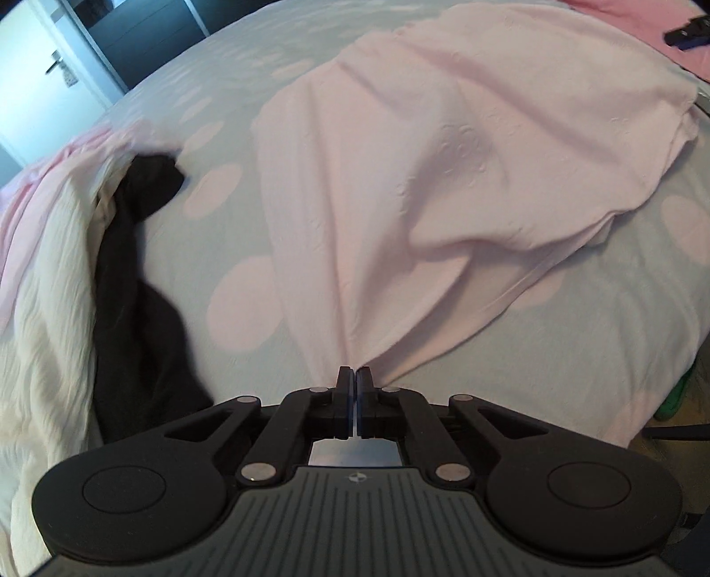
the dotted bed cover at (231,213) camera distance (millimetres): 272
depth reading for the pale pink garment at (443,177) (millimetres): 179
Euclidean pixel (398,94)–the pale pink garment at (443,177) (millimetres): 83
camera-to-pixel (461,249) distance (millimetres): 172
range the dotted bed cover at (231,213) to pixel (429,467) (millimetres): 268
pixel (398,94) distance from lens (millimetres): 205
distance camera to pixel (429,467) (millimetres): 61
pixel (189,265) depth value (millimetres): 256
